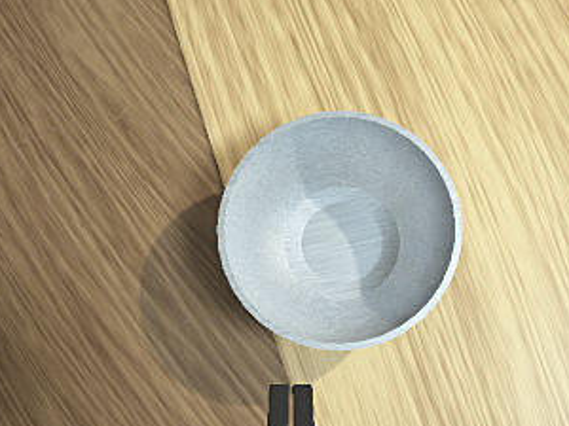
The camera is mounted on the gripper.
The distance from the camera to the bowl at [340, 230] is 30.6 cm.
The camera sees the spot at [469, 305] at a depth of 29.4 cm.
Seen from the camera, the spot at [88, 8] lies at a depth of 36.1 cm.
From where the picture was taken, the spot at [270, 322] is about 25.8 cm away.
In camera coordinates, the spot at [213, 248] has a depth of 31.7 cm.
